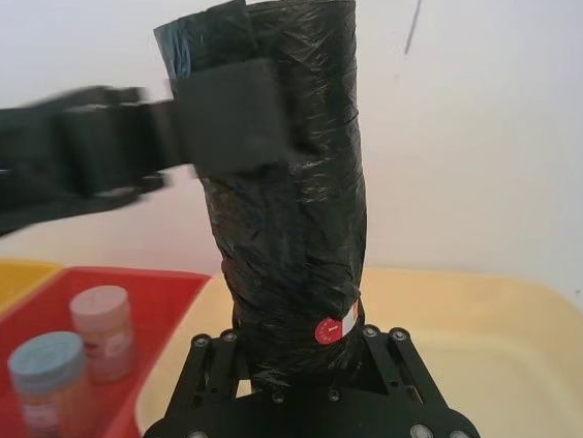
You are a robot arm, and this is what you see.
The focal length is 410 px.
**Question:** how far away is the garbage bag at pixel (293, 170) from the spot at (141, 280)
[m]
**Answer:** 0.403 m

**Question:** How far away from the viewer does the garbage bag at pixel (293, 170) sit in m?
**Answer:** 0.103 m

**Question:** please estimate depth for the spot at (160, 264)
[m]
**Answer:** 0.537 m

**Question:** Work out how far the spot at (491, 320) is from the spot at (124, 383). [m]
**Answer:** 0.384 m

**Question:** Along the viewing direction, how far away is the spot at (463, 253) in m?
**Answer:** 0.487 m

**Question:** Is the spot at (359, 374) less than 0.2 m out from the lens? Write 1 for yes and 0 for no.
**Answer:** 1

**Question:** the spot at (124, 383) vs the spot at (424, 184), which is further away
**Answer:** The spot at (424, 184)

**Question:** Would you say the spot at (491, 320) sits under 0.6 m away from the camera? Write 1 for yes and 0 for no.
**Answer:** 1

